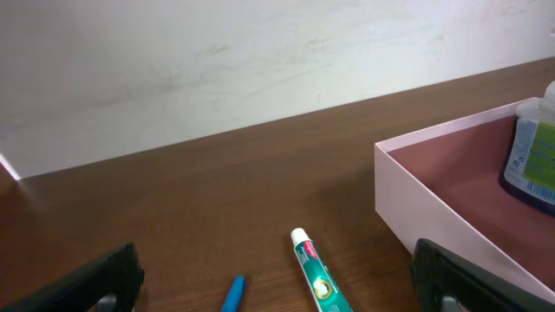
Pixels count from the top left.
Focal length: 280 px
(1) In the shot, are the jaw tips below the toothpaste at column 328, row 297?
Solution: no
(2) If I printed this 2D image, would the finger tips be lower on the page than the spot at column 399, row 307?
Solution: no
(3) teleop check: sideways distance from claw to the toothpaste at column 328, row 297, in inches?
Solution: right by 1.7 in
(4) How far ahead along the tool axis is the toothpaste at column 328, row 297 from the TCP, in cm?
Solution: 8.9 cm
